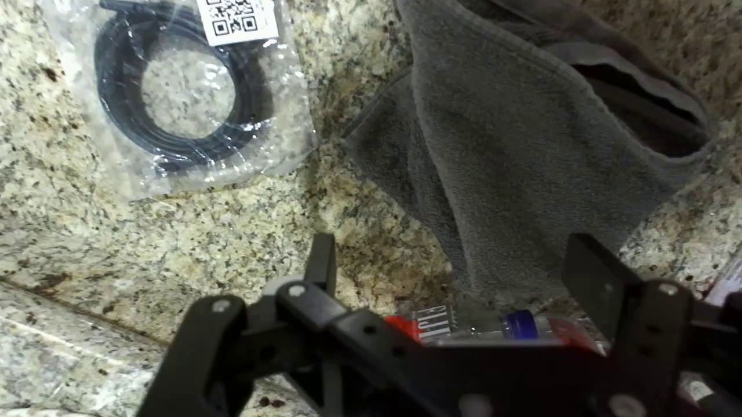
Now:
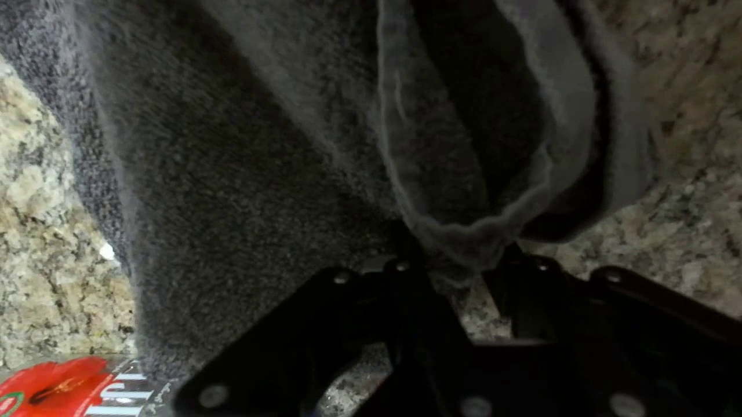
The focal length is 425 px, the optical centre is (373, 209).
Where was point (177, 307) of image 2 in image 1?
[485, 266]
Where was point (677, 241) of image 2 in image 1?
[707, 182]
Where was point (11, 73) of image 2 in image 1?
[344, 172]
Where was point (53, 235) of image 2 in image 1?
[359, 253]
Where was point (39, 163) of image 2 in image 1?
[354, 216]
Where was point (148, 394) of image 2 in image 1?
[446, 321]
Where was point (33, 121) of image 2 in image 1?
[353, 194]
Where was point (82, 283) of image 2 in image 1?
[374, 277]
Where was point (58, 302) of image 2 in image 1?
[358, 292]
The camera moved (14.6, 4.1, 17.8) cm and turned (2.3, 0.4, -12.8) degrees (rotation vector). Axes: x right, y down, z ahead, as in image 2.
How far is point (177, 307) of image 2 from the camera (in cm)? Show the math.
In image 1: (485, 266)
Lens distortion: small
With the camera's turn undone = (485, 266) rotated by (-2.3, -0.4, 12.8) degrees = (465, 306)
Parallax in x = 465 - 177 = 288 px
Pixels from centre = 465 - 373 = 92 px
Depth = (focal length * move right - pixels from centre * move ahead) / parallax = (425 * 14.6 - 92 * 17.8) / 288 = (6205 - 1637.6) / 288 = 4567.4 / 288 = 15.9 cm
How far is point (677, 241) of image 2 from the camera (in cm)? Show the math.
In image 1: (707, 182)
Lens distortion: small
With the camera's turn undone = (707, 182) rotated by (-2.3, -0.4, 12.8) degrees = (699, 273)
Parallax in y = 273 - 241 = 32 px
Pixels from centre = 273 - 209 = 64 px
Depth = (focal length * move down - pixels from centre * move ahead) / parallax = (425 * 4.1 - 64 * 17.8) / 32 = (1742.5 - 1139.2) / 32 = 603.3 / 32 = 18.9 cm
